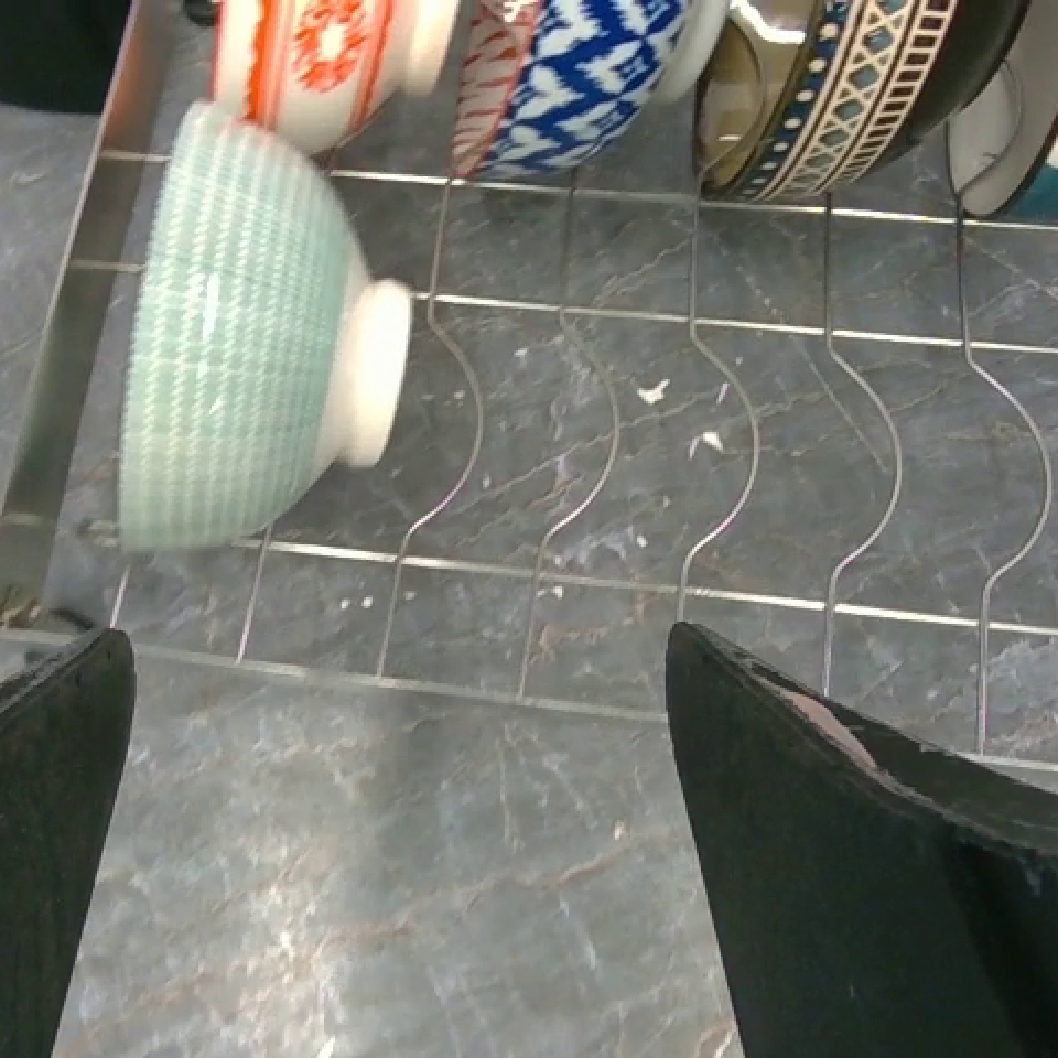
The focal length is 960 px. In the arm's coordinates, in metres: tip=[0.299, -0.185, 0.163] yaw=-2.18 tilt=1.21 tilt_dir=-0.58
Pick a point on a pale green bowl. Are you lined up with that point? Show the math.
Pale green bowl: at (265, 369)
Going straight down, the gripper lands at: (437, 750)
Gap right in the image ≈ -0.029 m
Gap up in the image ≈ 0.068 m
Image right, in the arm's axes = (cos(yaw), sin(yaw)) = (cos(-2.18), sin(-2.18)) = (-0.572, -0.820)
Image up, in the arm's axes = (-sin(yaw), cos(yaw)) = (0.820, -0.572)
Move = gap right * image right + gap up * image up = -0.029 * (-0.572, -0.820) + 0.068 * (0.820, -0.572) = (0.072, -0.015) m
Goal = tip + move = (0.299, -0.185) + (0.072, -0.015) = (0.371, -0.200) m
Length of the move = sqrt(0.072^2 + (-0.015)^2) = 0.074 m
Lined up (within 0.02 m)? 0.074 >= 0.02, so no
